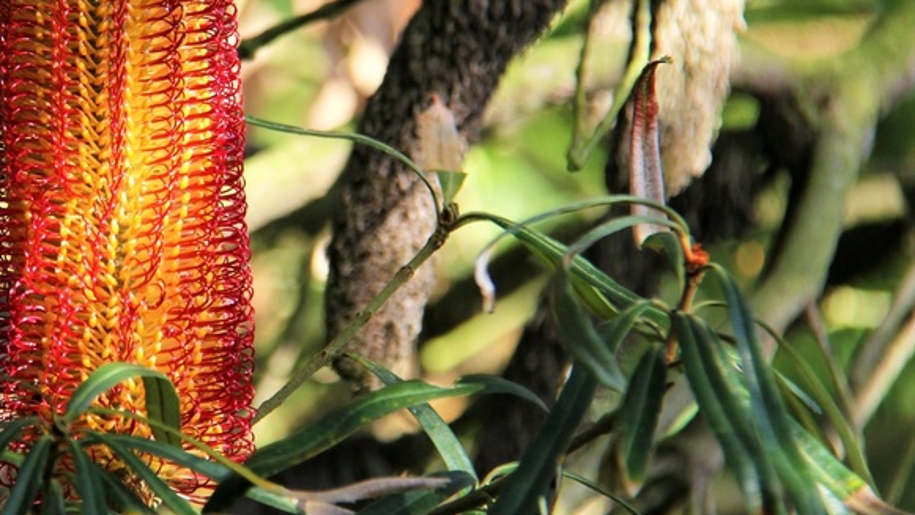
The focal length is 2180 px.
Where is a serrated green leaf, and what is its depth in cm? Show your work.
Position in the image: (334, 432)
Opposite edges: (205, 507), (479, 385)
Apparent span = √((479 − 205)² + (507 − 385)²) = 300 px
Real span ≈ 7.2 cm
Distance = focal length × real span ÷ apparent span = 2180 × 7.2 ÷ 300 = 52.3 cm
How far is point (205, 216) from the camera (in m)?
0.550
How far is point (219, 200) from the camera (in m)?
0.554
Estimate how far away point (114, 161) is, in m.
0.535
